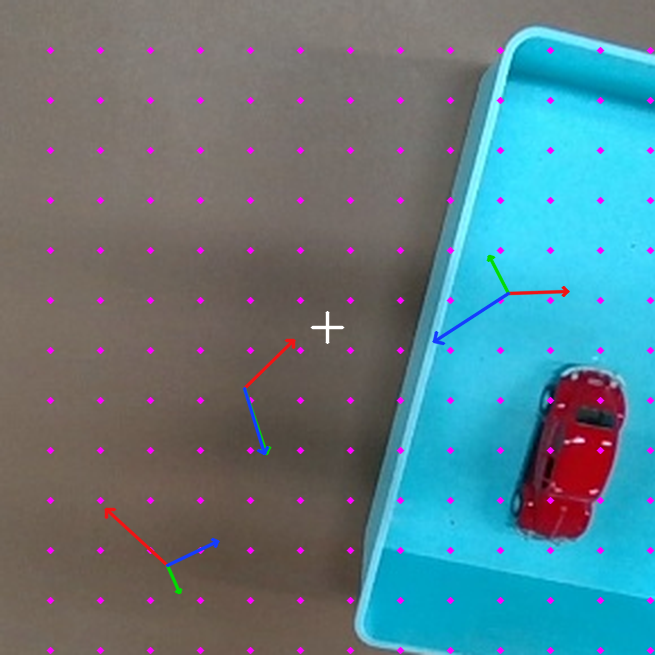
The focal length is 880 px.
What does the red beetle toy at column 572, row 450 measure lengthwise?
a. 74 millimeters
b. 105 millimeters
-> b. 105 millimeters
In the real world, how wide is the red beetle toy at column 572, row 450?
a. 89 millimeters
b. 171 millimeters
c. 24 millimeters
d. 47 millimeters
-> d. 47 millimeters
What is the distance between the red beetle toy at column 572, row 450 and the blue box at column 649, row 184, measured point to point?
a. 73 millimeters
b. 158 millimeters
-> b. 158 millimeters
